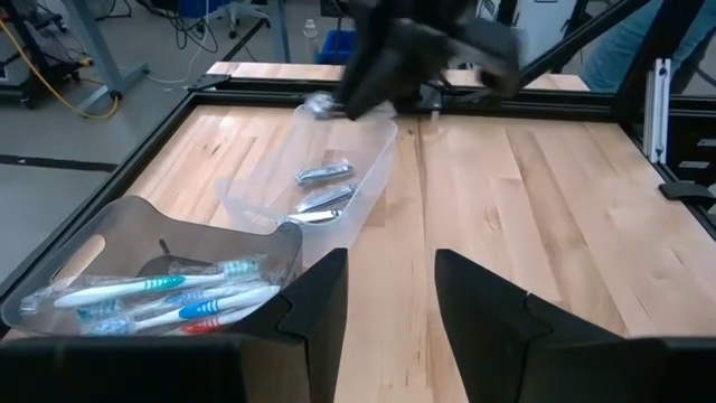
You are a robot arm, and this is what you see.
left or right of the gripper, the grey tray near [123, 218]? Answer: left
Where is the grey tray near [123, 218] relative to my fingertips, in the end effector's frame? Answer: left by 9.2 inches / down by 2.8 inches / forward by 8.5 inches
